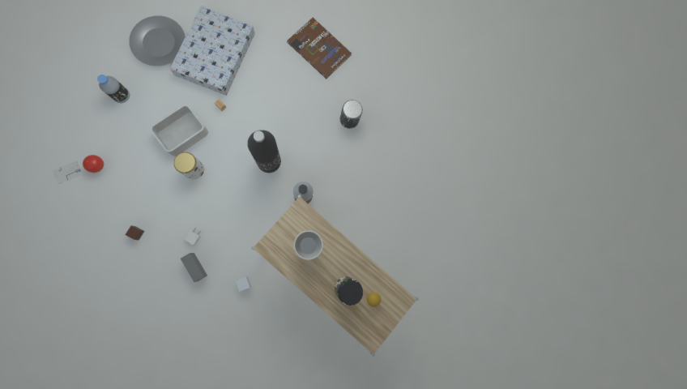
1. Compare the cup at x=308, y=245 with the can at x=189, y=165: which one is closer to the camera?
The cup.
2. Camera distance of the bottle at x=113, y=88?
1.31 m.
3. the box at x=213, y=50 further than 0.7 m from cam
Yes.
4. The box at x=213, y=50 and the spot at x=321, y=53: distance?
0.40 m.
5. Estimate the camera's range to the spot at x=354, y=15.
1.55 m.
